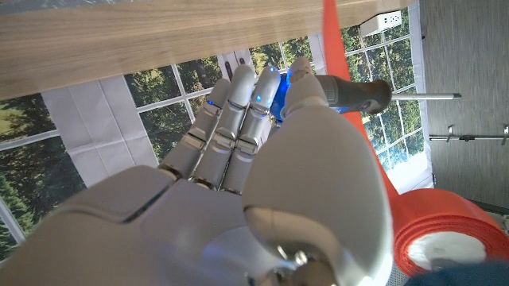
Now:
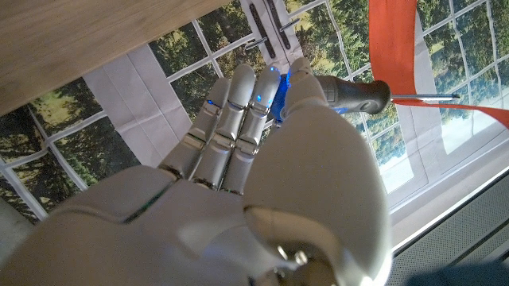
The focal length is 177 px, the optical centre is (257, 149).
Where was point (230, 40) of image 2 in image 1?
[204, 86]
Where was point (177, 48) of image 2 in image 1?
[153, 84]
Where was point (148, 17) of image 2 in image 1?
[130, 57]
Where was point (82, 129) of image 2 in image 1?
[23, 145]
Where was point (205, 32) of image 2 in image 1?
[182, 75]
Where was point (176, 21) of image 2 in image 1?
[156, 62]
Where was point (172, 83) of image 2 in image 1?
[141, 114]
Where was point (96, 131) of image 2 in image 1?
[41, 150]
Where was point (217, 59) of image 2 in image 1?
[190, 100]
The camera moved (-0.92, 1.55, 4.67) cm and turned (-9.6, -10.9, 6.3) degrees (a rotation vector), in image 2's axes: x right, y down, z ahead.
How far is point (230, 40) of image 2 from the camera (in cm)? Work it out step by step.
Match in image 1: (204, 86)
Lens distortion: small, but non-square pixels can throw off triangulation
Depth ~ 42.9 cm
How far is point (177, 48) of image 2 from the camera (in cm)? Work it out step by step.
Match in image 1: (153, 84)
Lens distortion: small, but non-square pixels can throw off triangulation
Depth ~ 41.1 cm
